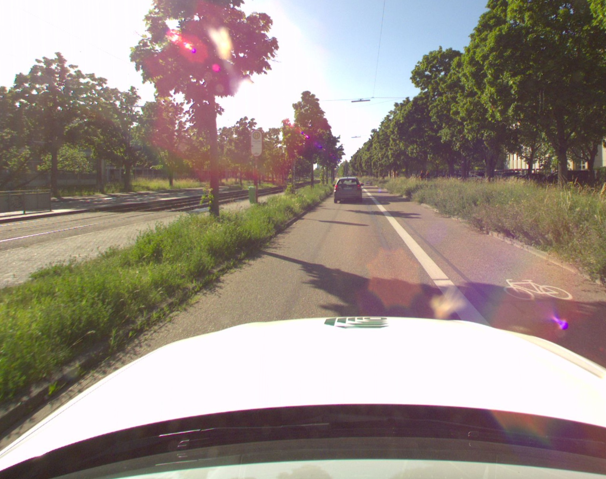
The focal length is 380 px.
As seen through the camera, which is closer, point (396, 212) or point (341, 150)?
point (396, 212)

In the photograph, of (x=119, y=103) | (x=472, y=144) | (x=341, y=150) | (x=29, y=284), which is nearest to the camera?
(x=29, y=284)

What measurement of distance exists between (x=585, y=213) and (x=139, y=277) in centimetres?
718

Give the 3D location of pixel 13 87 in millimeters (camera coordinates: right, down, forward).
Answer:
(-25245, -13417, 35399)

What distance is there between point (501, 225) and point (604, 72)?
12.1 meters

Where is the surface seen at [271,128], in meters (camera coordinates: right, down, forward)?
(-5.78, -20.68, 71.70)

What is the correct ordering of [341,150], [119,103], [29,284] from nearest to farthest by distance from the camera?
[29,284] → [119,103] → [341,150]

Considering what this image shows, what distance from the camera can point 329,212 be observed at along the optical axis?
645 inches

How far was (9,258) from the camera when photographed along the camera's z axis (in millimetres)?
7563

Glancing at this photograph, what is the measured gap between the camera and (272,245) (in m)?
8.96

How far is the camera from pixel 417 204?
62.4ft

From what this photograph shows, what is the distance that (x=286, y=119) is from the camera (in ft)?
63.8

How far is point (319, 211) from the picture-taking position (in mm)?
16940

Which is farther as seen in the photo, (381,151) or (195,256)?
(381,151)

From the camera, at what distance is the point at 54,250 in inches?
326

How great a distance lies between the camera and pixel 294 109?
3044cm

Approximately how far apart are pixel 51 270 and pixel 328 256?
4.26m

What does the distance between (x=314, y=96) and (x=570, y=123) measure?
61.6ft

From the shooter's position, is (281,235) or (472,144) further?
(472,144)

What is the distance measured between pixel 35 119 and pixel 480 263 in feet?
123

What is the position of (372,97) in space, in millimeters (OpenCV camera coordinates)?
(6003, -11822, 30730)

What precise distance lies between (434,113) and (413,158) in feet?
74.5

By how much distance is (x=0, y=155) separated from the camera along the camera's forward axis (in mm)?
38225
